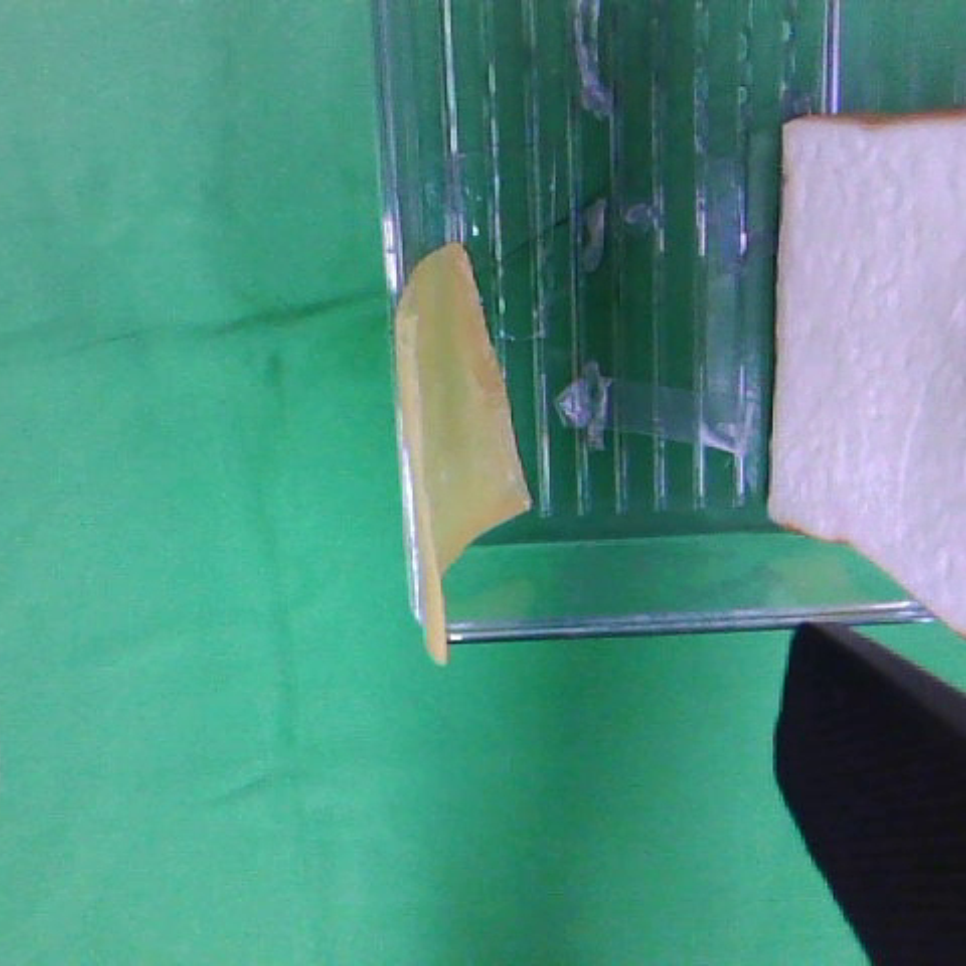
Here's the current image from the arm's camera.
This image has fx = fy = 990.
Measured only along the gripper's pointing direction, how far away from the fingertips is the bread slice at [902, 292]?
A: 52 mm B: 233 mm C: 110 mm D: 494 mm

C: 110 mm

Tell me whether the bread slice at [902, 292] sits left of the fingers.
A: No B: Yes

A: No

Identify whether the end effector should move up or down in the wrist image to point at the bread slice at [902, 292].
A: up B: down

A: up

